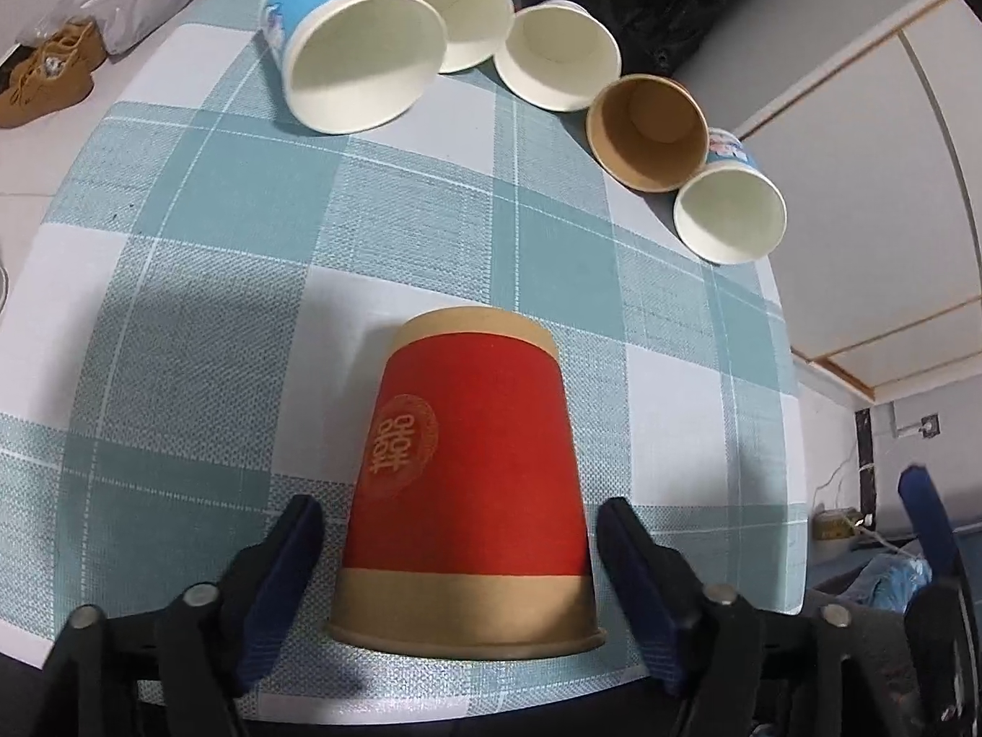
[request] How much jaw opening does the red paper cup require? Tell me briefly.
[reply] 2.1 inches wide.
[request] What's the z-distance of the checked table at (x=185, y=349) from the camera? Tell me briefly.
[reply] Looks like 5.0 inches.
